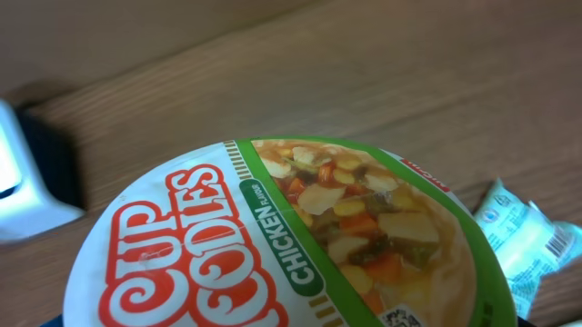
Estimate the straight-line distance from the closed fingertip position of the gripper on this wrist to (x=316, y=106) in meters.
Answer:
0.24

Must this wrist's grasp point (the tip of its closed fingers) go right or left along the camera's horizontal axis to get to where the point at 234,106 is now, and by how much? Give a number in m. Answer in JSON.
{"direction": "left", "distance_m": 0.060}

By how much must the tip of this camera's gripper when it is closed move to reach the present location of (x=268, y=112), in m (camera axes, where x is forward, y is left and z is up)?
(0.225, 0.021, 0.089)

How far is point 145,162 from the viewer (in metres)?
0.33

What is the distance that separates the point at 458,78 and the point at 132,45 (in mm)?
354

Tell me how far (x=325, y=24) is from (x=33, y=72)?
33.1 cm

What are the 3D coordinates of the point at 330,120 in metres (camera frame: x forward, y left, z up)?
(0.308, -0.044, 0.044)

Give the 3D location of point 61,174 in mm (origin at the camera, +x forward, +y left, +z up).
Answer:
(305, 237, -13)

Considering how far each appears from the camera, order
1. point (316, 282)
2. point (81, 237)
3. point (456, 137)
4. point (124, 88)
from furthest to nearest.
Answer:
1. point (124, 88)
2. point (81, 237)
3. point (456, 137)
4. point (316, 282)

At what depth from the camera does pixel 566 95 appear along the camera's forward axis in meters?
0.28

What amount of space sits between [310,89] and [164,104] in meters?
0.17

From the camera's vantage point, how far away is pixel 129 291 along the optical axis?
0.07m

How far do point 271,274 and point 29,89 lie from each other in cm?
42.2

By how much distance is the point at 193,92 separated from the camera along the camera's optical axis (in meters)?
0.34

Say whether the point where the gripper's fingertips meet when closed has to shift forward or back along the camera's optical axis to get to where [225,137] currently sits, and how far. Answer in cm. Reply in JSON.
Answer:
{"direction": "forward", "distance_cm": 22.3}

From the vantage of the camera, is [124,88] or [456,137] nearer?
[456,137]

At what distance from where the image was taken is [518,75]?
291mm

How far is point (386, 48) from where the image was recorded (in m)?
0.32

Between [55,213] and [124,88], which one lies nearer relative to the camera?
[55,213]

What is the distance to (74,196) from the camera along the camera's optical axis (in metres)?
0.31

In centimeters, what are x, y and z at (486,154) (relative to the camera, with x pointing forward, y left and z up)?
(27.7, -18.7, 0.7)

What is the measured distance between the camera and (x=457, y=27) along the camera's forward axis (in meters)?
0.31

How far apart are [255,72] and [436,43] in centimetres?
19.7

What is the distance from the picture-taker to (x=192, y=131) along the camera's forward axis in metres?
0.33

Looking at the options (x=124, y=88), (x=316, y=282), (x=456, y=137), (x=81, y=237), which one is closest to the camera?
(x=316, y=282)

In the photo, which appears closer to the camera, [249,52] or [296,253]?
[296,253]

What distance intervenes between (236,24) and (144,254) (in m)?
0.33
